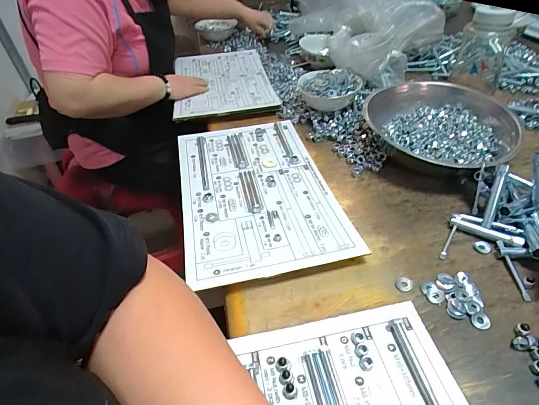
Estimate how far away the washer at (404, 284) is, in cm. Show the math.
Opposite edges: (395, 284), (412, 284)
Real size ≈ 2.2 cm
Size in pixels = 412 - 395 = 17 px
Focal length ≈ 340 px
Depth = focal length · real size / size in pixels = 340 · 2.2 / 17 = 44.0 cm
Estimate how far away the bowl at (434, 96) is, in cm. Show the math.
Opposite edges: (369, 127), (522, 127)
Real size ≈ 28.3 cm
Size in pixels = 522 - 369 = 153 px
Depth = focal length · real size / size in pixels = 340 · 28.3 / 153 = 62.9 cm
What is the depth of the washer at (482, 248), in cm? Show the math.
Opposite edges: (473, 247), (491, 247)
Real size ≈ 2.4 cm
Size in pixels = 491 - 473 = 18 px
Depth = focal length · real size / size in pixels = 340 · 2.4 / 18 = 45.3 cm
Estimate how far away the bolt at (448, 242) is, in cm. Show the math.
Opposite edges: (456, 226), (440, 259)
Real size ≈ 5.1 cm
Size in pixels = √((456 - 440)² + (259 - 226)²) = 37 px
Depth = focal length · real size / size in pixels = 340 · 5.1 / 37 = 46.9 cm
